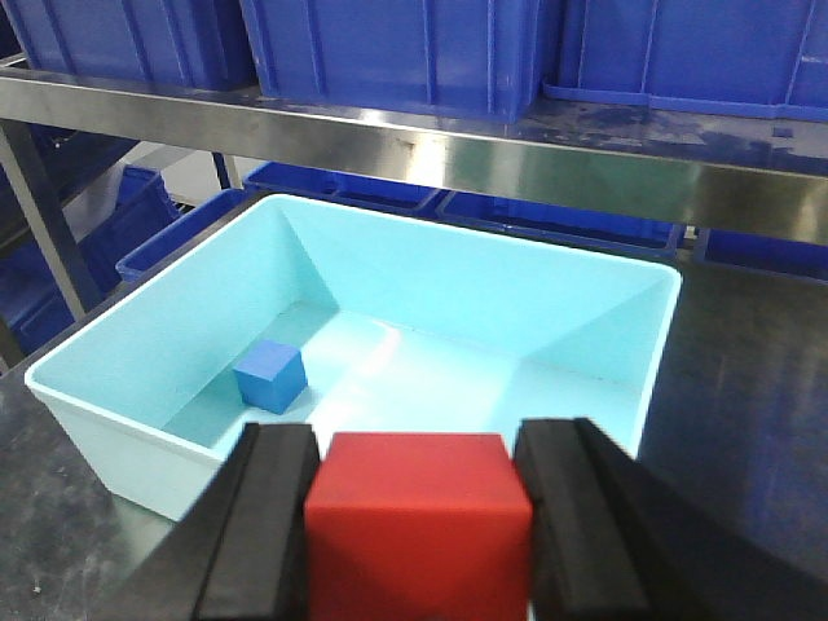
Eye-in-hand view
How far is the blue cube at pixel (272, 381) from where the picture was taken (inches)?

17.0

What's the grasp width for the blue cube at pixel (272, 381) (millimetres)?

46

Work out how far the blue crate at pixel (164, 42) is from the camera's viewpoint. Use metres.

0.751

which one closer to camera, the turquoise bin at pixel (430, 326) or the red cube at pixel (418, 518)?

red cube

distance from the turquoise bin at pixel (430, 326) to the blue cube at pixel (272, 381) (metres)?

0.140

